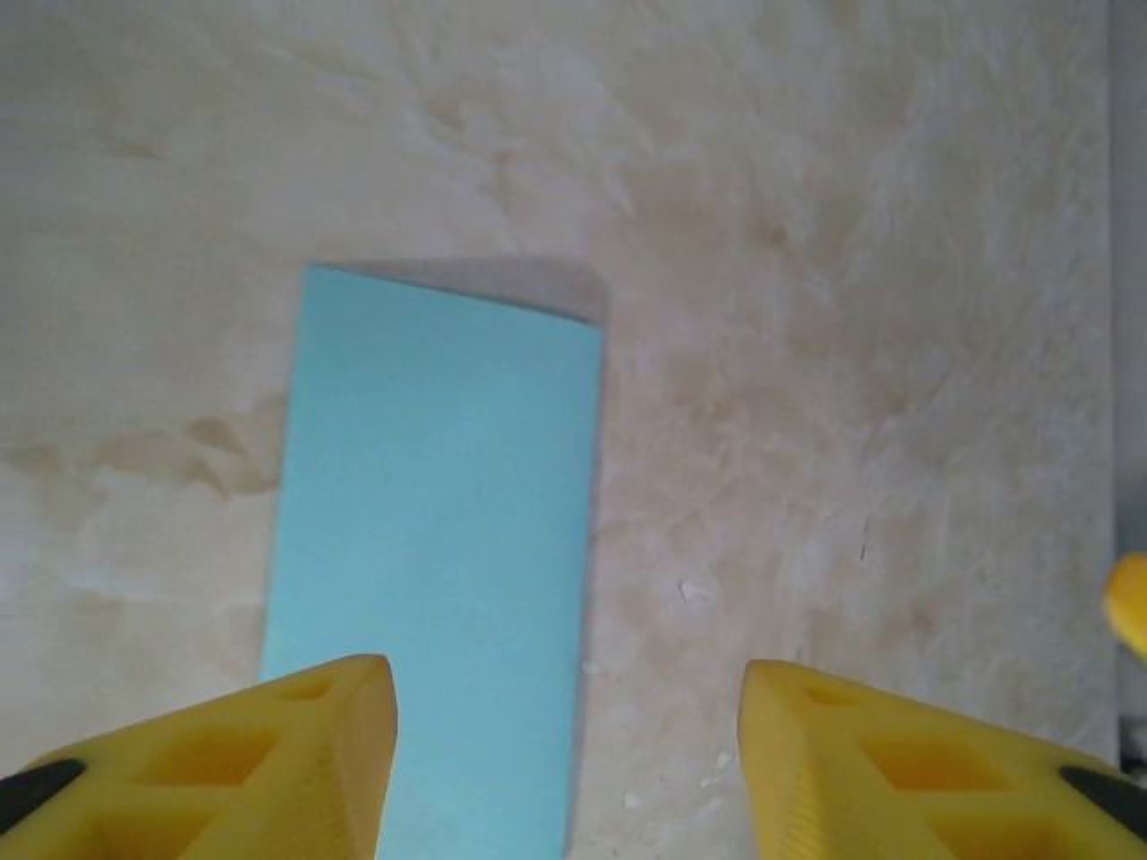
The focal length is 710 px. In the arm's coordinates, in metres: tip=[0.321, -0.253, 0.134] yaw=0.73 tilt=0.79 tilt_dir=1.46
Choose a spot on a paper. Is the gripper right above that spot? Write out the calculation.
Paper: at (432, 529)
Where the gripper would land: (304, 576)
Offset right in the image ≈ 0.037 m
Offset up in the image ≈ 0.011 m
Image right, in the arm's axes = (cos(yaw), sin(yaw)) = (cos(0.73), sin(0.73)) = (0.745, 0.667)
Image up, in the arm's axes = (-sin(yaw), cos(yaw)) = (-0.667, 0.745)
Move = offset right × image right + offset up × image up = 0.037 × (0.745, 0.667) + 0.011 × (-0.667, 0.745) = (0.020, 0.033) m
Goal = tip + move = (0.321, -0.253) + (0.020, 0.033) = (0.341, -0.220) m
Distance to move = √(0.020² + 0.033²) = 0.039 m
Lined up (within 0.02 m)? 0.039 ≥ 0.02, so no
